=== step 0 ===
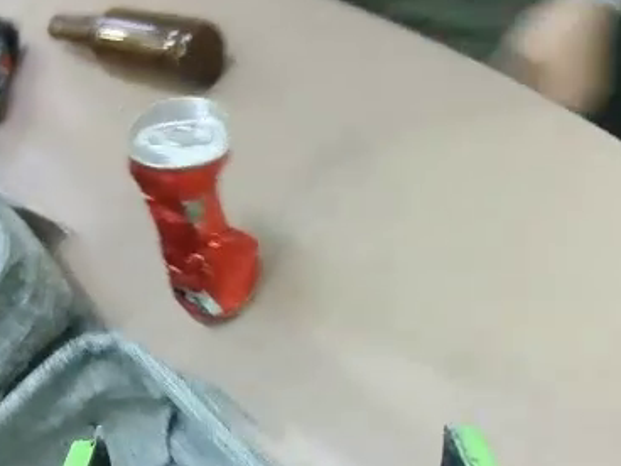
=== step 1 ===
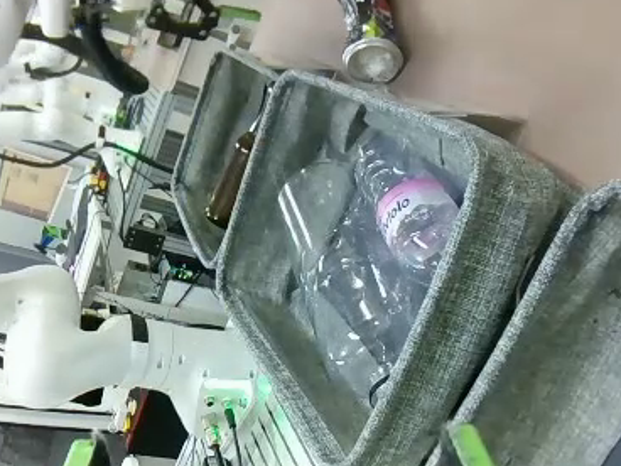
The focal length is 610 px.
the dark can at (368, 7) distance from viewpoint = 0.571 m
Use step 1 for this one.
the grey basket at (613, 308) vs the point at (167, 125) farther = The point at (167, 125)
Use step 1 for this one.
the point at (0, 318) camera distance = 0.755 m
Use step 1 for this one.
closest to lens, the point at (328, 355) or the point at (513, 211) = The point at (513, 211)
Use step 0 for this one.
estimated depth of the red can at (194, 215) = 0.290 m
